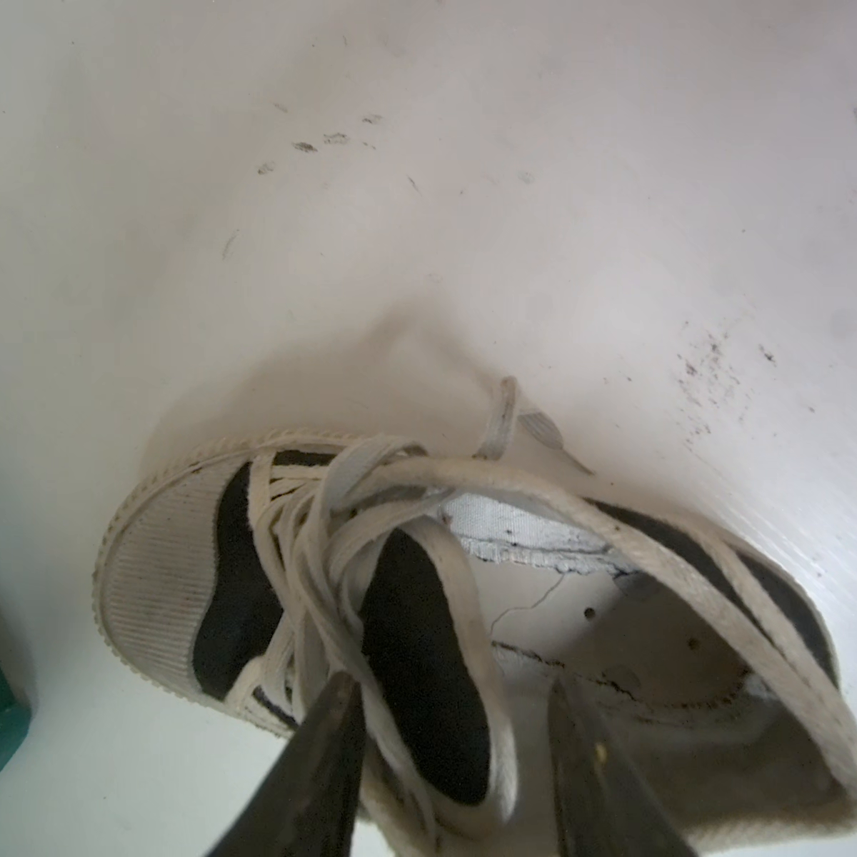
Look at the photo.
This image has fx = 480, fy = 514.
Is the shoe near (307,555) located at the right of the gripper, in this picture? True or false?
False.
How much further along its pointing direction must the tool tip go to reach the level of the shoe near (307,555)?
22mm.
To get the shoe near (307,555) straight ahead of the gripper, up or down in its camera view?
Up.
